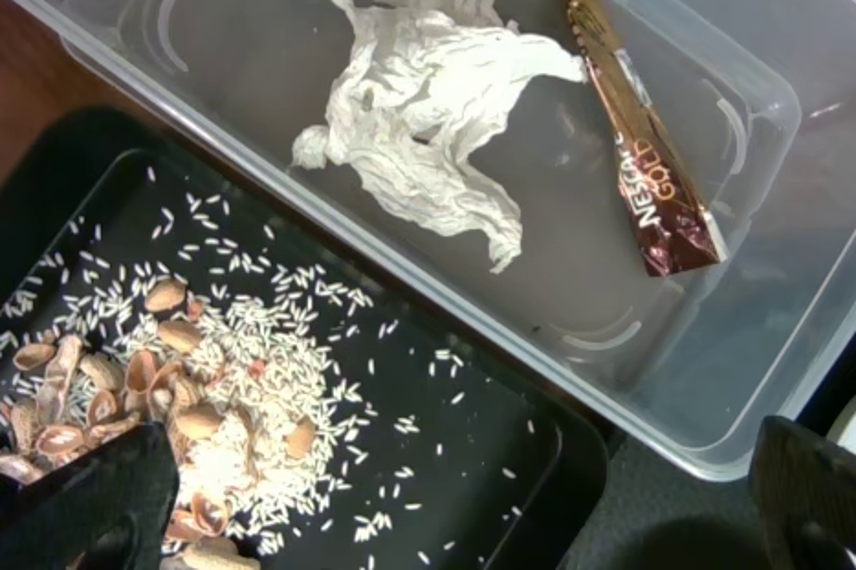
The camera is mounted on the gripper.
**How far do the fingertips need to slide left or right to match up with the shallow black tray at pixel (83, 184)?**
The lateral shift required before the jaws line up with the shallow black tray at pixel (83, 184) is 17.4cm left.

**fingers to the white tissue how far**
The white tissue lies roughly 18.0cm from the fingertips.

**Along the gripper's pointing direction, how far is the fingertip plane from the shallow black tray at pixel (83, 184)?**
In the gripper's forward direction, the gap from the tips to the shallow black tray at pixel (83, 184) measures 18.0cm.

**how far left-right is the brown snack wrapper relative to the hand**
Taken left-right from the claw, the brown snack wrapper is located 9.5cm right.

